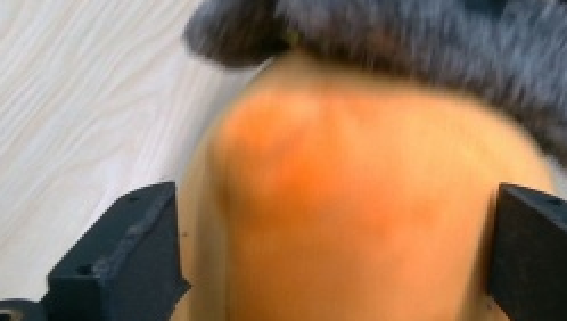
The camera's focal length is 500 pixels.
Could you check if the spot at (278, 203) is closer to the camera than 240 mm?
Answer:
yes
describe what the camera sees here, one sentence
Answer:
A blurry close-up of a soft-looking orange object with dark grey fuzzy material along its top, between two dark gripper jaws over a pale surface.
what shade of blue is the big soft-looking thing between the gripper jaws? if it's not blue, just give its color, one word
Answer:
Orange
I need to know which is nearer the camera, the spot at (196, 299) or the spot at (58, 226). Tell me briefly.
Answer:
The spot at (196, 299) sits closer.
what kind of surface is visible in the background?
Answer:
It's a pale surface with a light wood-grain look.
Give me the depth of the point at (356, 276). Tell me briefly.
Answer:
About 107 mm.
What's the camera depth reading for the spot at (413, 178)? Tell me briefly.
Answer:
Roughly 113 mm.
